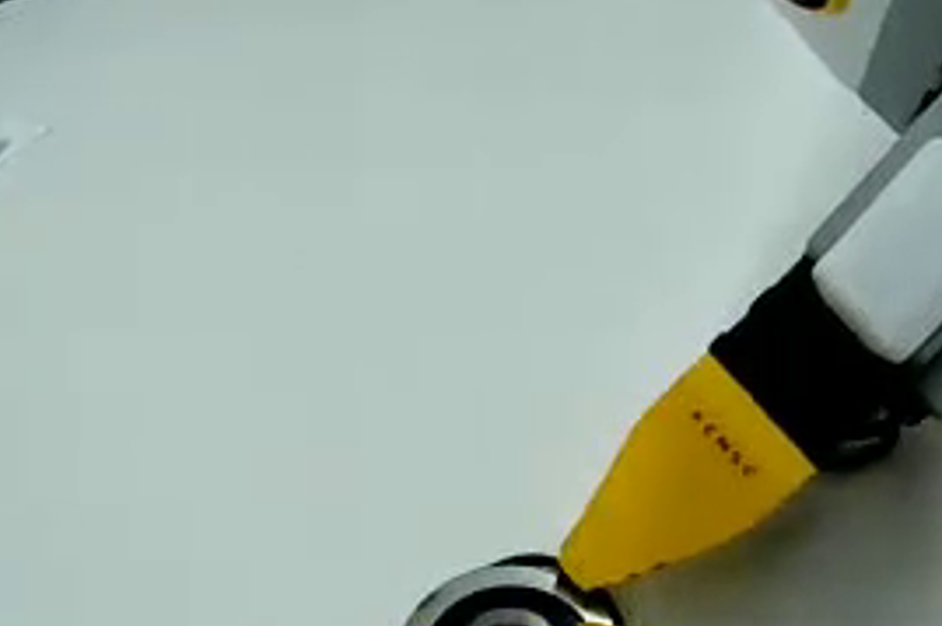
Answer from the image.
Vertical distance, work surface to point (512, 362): 0.0 centimeters
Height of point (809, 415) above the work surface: 5.9 centimeters
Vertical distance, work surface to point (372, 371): 0.0 centimeters
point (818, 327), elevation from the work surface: 7.0 centimeters
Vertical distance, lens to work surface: 14.7 centimeters
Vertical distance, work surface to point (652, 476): 4.6 centimeters
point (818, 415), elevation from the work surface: 5.9 centimeters
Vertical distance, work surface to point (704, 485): 4.8 centimeters
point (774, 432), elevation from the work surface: 5.7 centimeters
